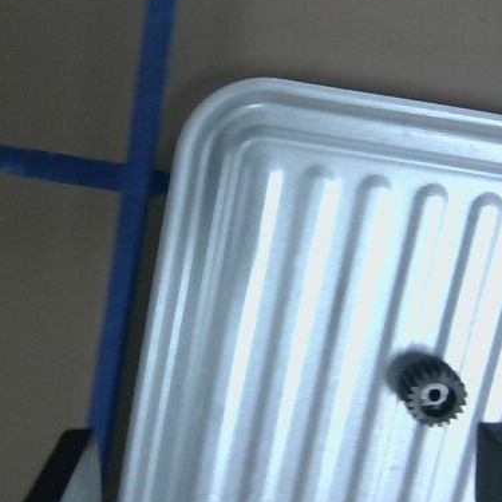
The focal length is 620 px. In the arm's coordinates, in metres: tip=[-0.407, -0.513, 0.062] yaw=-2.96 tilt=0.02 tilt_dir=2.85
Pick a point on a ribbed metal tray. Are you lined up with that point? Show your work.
Ribbed metal tray: pixel (348, 229)
Going straight down, the gripper lands at: (268, 359)
Offset right in the picture: about 0.029 m
Offset up in the picture: about 0.048 m
Picture right, in the arm's axes = (cos(yaw), sin(yaw)) = (cos(-2.96), sin(-2.96)) = (-0.984, -0.181)
Picture up, in the arm's axes = (-sin(yaw), cos(yaw)) = (0.181, -0.984)
Move = offset right * picture right + offset up * picture up = 0.029 * (-0.984, -0.181) + 0.048 * (0.181, -0.984) = (-0.020, -0.052) m
Goal = tip + move = (-0.407, -0.513) + (-0.020, -0.052) = (-0.427, -0.565) m
Length of the move = sqrt((-0.020)^2 + (-0.052)^2) = 0.056 m
Lined up (within 0.02 m)? 0.056 >= 0.02, so no
